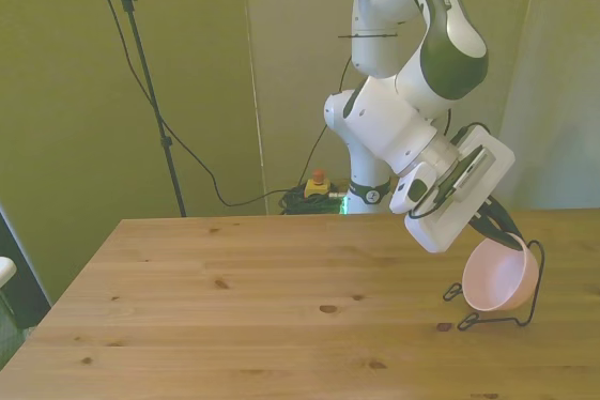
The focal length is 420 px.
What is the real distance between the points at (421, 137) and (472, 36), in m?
0.14
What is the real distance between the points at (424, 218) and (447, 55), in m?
0.22
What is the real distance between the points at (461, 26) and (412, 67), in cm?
7.9
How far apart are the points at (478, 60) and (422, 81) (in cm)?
7.4
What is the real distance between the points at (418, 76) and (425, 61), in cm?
2.4
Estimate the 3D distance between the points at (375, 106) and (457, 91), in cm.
11.1
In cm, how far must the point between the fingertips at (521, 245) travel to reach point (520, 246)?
1.4
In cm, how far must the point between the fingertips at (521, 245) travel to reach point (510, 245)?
1.8
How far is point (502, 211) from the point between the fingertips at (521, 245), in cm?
6.4
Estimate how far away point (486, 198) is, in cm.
63.8
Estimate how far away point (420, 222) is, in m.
0.61
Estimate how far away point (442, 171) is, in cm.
59.9
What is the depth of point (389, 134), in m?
0.59
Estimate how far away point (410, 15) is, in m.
0.72
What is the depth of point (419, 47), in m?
0.59
